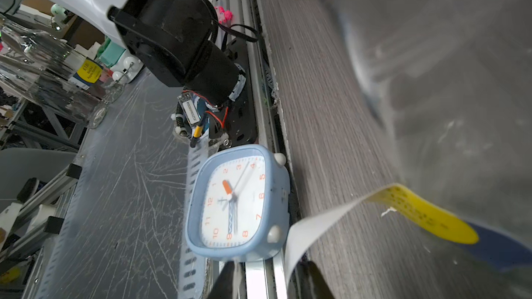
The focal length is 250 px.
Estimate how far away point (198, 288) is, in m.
0.23
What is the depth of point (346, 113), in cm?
22.5
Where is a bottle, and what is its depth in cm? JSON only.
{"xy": [37, 85], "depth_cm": 58.5}
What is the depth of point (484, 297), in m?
0.13
